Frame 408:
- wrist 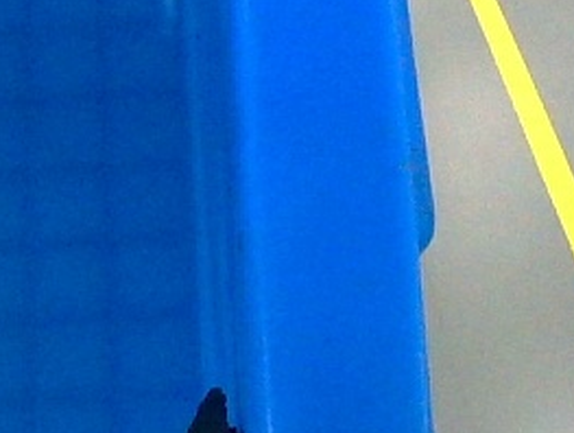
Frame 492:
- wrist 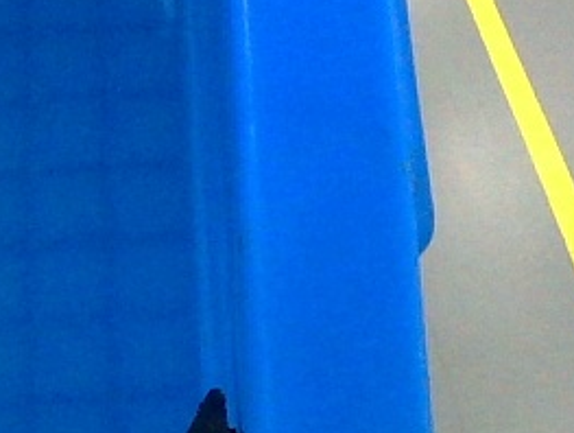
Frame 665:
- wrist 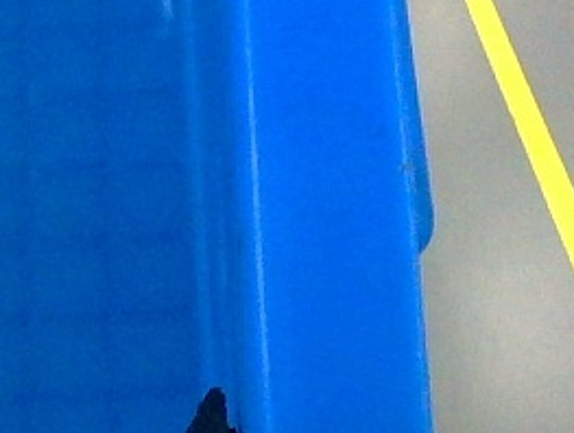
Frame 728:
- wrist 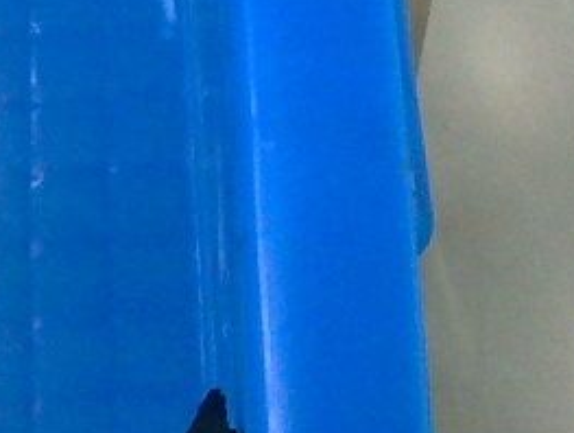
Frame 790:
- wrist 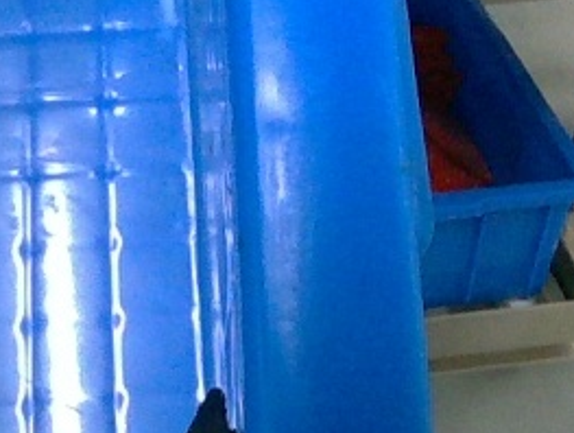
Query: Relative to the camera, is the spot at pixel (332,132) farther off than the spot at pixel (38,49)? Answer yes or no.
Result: No
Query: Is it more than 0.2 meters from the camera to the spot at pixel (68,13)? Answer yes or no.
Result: Yes
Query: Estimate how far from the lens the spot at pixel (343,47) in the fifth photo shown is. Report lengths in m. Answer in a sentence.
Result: Relative to the camera, the spot at pixel (343,47) in the fifth photo shown sits at a depth of 0.083 meters.
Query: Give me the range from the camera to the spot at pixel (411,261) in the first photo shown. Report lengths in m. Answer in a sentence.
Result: The distance from the camera to the spot at pixel (411,261) in the first photo shown is 0.077 meters.
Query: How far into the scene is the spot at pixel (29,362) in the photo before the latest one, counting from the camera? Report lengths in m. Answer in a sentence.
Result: Seen from the camera, the spot at pixel (29,362) in the photo before the latest one lies at a depth of 0.223 meters.
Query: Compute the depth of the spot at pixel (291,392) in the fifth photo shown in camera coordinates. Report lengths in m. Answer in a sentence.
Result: The distance between the lens and the spot at pixel (291,392) in the fifth photo shown is 0.075 meters.
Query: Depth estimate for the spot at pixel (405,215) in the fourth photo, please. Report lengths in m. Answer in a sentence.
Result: The z-distance from the camera to the spot at pixel (405,215) in the fourth photo is 0.079 meters.
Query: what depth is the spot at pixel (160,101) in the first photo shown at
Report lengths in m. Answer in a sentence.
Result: The camera's distance to the spot at pixel (160,101) in the first photo shown comes out to 0.246 meters.
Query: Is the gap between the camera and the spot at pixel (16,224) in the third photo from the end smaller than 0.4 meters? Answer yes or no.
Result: Yes
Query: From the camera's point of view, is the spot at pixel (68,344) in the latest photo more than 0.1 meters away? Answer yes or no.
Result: Yes
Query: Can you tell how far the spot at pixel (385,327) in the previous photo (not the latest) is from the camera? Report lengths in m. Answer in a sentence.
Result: The spot at pixel (385,327) in the previous photo (not the latest) has a depth from the camera of 0.077 meters.
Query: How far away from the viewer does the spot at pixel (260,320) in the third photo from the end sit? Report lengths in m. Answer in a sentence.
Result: The spot at pixel (260,320) in the third photo from the end appears at a camera distance of 0.077 meters.
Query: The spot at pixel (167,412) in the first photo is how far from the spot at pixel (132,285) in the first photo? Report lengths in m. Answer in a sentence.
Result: The spot at pixel (132,285) in the first photo and the spot at pixel (167,412) in the first photo are 0.035 meters apart.
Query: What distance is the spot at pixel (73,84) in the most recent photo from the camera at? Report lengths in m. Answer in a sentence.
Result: The camera depth at the spot at pixel (73,84) in the most recent photo is 0.245 meters.
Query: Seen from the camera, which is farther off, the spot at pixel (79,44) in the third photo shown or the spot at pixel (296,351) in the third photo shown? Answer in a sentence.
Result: From the camera's viewpoint, the farther of the spot at pixel (79,44) in the third photo shown and the spot at pixel (296,351) in the third photo shown is the spot at pixel (79,44) in the third photo shown.
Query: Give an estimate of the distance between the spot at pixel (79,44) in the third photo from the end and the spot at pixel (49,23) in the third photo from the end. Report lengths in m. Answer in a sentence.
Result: In the real scene, the spot at pixel (79,44) in the third photo from the end and the spot at pixel (49,23) in the third photo from the end are separated by 0.011 meters, point to point.
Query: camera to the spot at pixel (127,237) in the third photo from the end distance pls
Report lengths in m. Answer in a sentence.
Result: The camera's distance to the spot at pixel (127,237) in the third photo from the end comes out to 0.236 meters.
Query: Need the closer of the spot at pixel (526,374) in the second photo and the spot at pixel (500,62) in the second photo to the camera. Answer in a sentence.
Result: Depth-wise, of the spot at pixel (526,374) in the second photo and the spot at pixel (500,62) in the second photo, the nearer is the spot at pixel (526,374) in the second photo.
